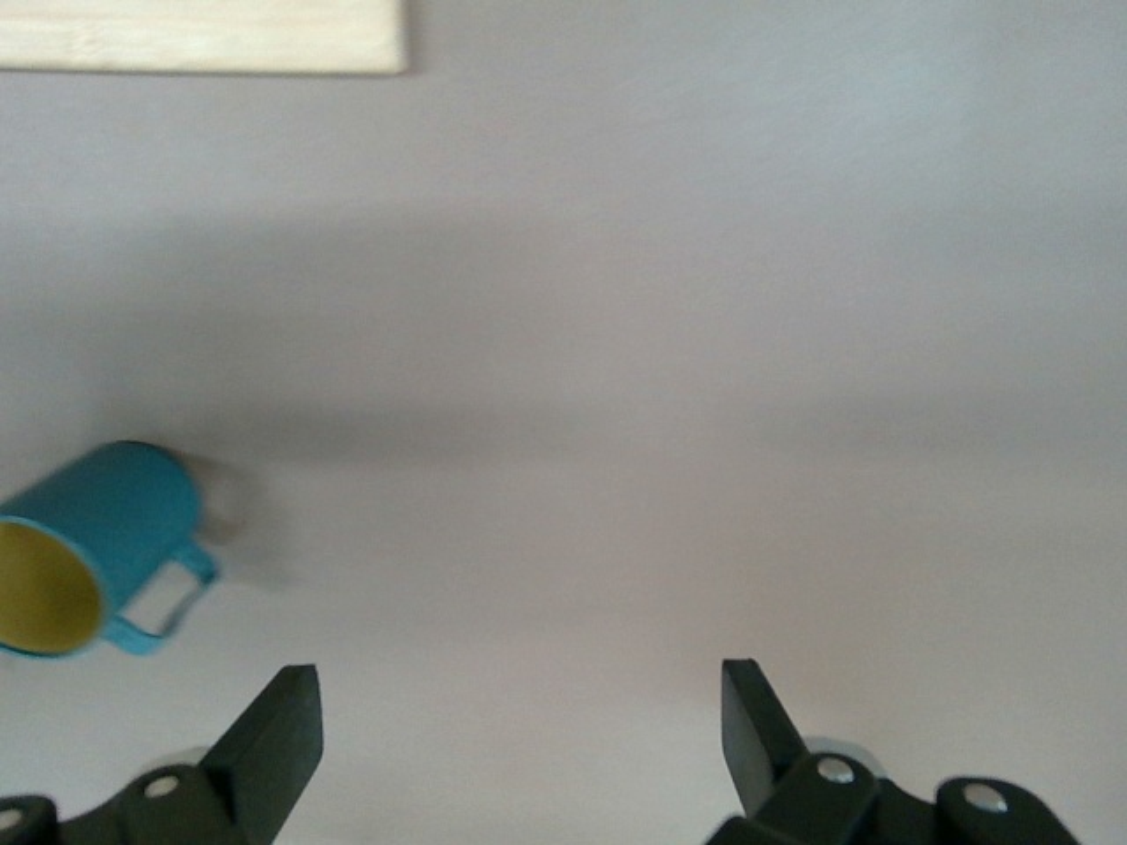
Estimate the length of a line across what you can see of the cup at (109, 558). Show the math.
Actual size ≈ 10.9 cm
Opposite edges: (109, 444), (109, 641)
Size in pixels = 641 − 444 = 197 px
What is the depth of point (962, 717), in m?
0.466
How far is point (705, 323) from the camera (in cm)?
37.0
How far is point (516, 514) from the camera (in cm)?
41.4
